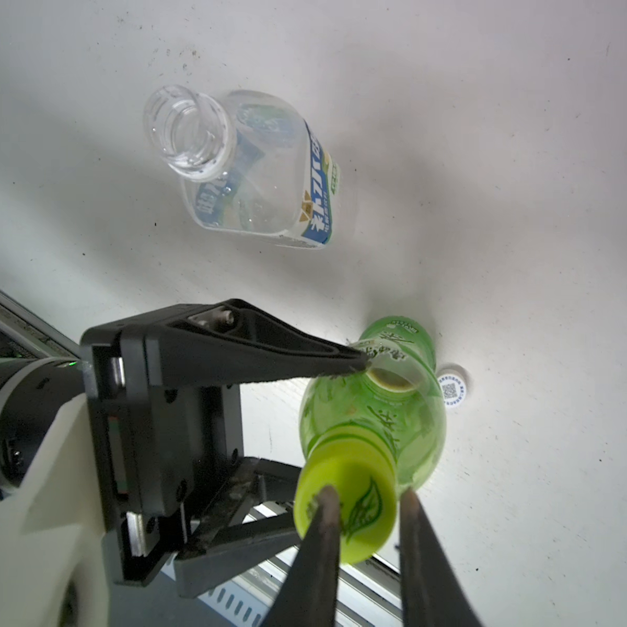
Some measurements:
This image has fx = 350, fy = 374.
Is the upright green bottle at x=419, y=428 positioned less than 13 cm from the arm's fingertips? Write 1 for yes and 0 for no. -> 1
